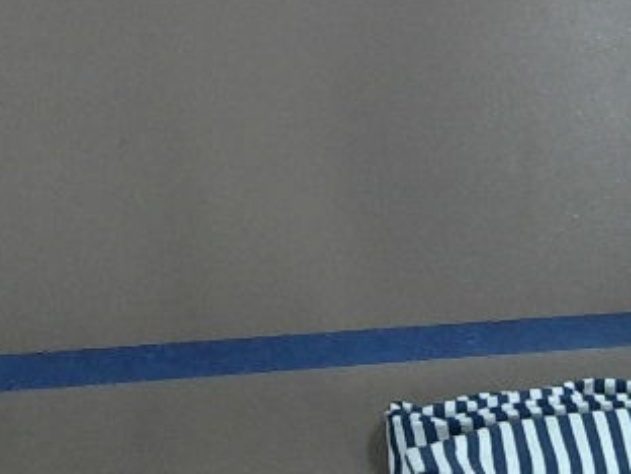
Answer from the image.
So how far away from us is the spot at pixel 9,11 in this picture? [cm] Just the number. 29.8
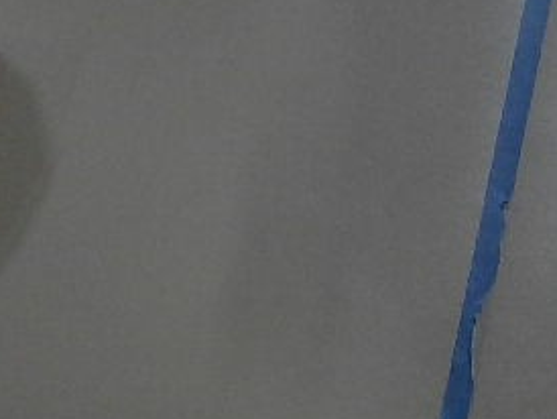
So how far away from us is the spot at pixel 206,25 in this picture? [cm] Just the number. 40.1
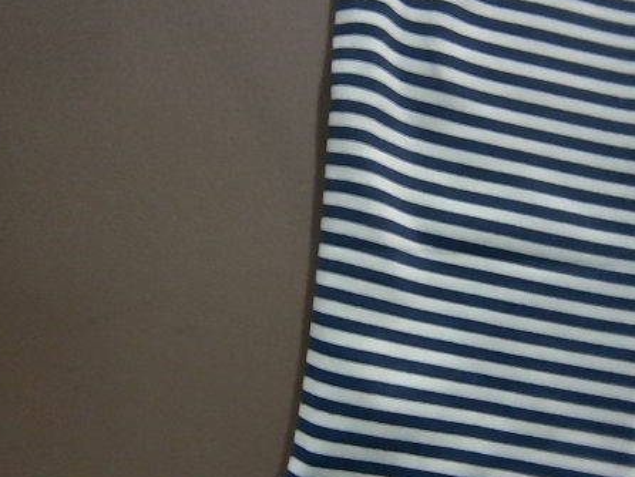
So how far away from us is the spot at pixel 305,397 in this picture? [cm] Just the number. 16.2
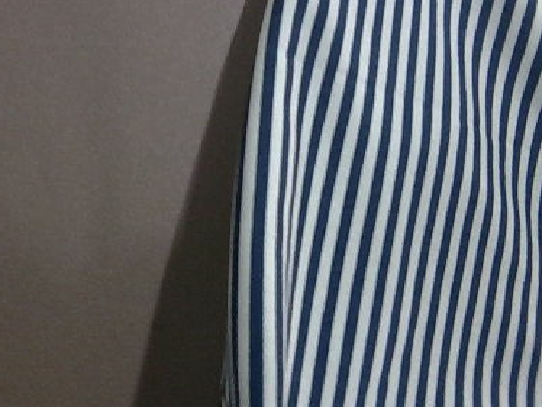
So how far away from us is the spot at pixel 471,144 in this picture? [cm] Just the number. 21.3
